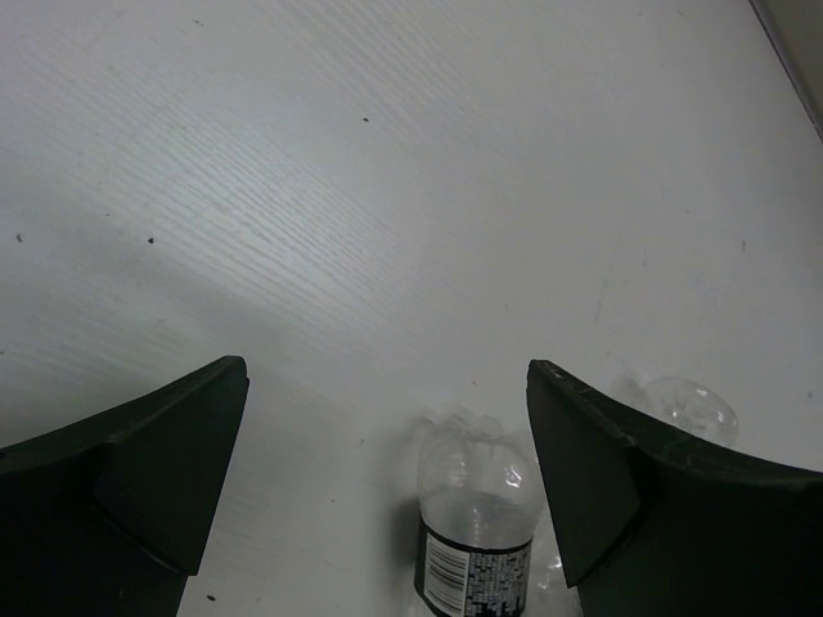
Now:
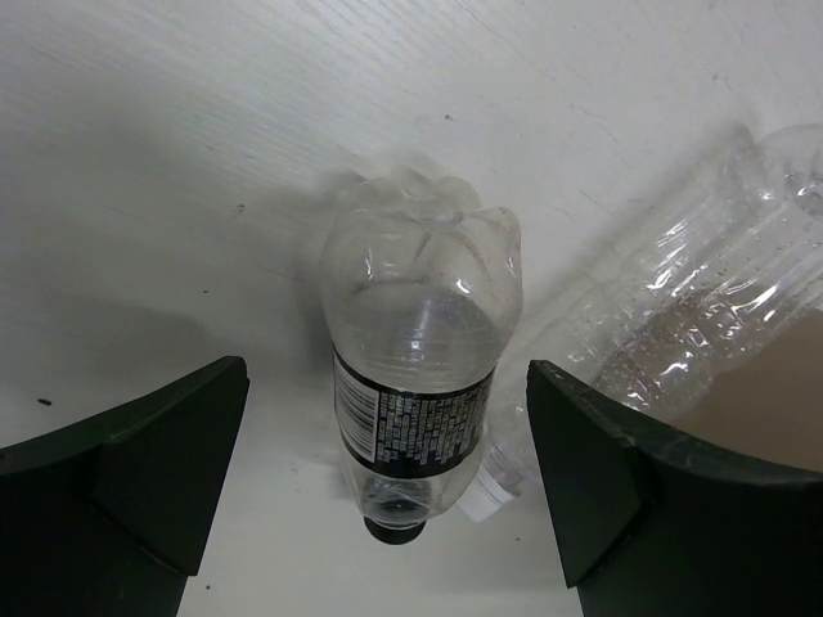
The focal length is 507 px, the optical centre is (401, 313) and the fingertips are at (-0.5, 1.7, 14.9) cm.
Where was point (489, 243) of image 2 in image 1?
[517, 452]
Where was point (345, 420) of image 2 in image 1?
[434, 588]
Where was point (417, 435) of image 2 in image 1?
[495, 586]
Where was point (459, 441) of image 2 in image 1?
[519, 594]
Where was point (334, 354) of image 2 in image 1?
[428, 533]
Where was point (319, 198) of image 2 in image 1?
[405, 434]
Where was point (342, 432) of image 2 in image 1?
[429, 601]
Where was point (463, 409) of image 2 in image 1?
[521, 563]
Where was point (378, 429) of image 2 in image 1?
[468, 586]
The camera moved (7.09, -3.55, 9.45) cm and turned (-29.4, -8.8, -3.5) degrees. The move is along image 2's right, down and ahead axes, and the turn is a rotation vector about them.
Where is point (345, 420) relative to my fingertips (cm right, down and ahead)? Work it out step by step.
Match in image 1: (434, 588)
Lens distortion: small
Without the rotation = (434, 588) rotated by (29.4, 8.8, 3.5) degrees = (498, 310)
Shift in x = 498 − 345 = 153 px
Pixels from centre = 498 − 401 = 97 px
Depth = (focal length × move right − pixels from centre × move ahead) ÷ shift = (507 × 7.09 − 97 × 9.45) ÷ 153 = (3594.63 − 916.65) ÷ 153 = 2677.98 ÷ 153 = 17.5 cm
Right of the camera = (x − centre x) × depth ÷ focal length = (345 − 401) × 17.5 ÷ 507 = -1.9 cm
Down from the camera = (y − centre y) × depth ÷ focal length = (420 − 313) × 17.5 ÷ 507 = 3.7 cm
Offset = (right, down, depth) − fingertips = (-1.9, 3.7, 17.5) − (-0.5, 1.7, 14.9) = (-1.4, 2.0, 2.6) cm
Would the fingertips close on that exact spot? no
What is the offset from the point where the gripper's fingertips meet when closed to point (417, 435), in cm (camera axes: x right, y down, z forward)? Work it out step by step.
Match in image 1: (495, 586)
Lens distortion: small
Without the rotation = (495, 586) rotated by (29.4, 8.8, 3.5) degrees = (555, 314)
Shift in x = 555 − 417 = 138 px
Pixels from centre = 555 − 401 = 154 px
Depth = (focal length × move right − pixels from centre × move ahead) ÷ shift = (507 × 7.09 − 154 × 9.45) ÷ 138 = (3594.63 − 1455.3) ÷ 138 = 2139.33 ÷ 138 = 15.5 cm
Right of the camera = (x − centre x) × depth ÷ focal length = (417 − 401) × 15.5 ÷ 507 = 0.5 cm
Down from the camera = (y − centre y) × depth ÷ focal length = (435 − 313) × 15.5 ÷ 507 = 3.7 cm
Offset = (right, down, depth) − fingertips = (0.5, 3.7, 15.5) − (-0.5, 1.7, 14.9) = (1.0, 2.0, 0.6) cm
Would the fingertips close on that exact spot? maybe
